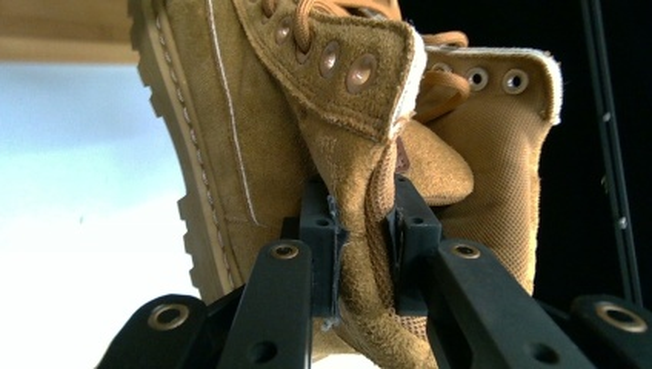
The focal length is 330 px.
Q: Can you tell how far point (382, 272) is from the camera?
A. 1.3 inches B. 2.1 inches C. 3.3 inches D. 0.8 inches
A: C
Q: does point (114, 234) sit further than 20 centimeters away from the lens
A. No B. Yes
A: B
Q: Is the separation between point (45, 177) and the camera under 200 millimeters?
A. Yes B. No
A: B
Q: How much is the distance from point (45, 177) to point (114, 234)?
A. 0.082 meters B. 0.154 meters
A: A
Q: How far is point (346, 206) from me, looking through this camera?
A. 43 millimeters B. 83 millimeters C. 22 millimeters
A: B
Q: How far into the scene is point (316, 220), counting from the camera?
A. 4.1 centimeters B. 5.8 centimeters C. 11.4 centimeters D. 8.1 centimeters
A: D
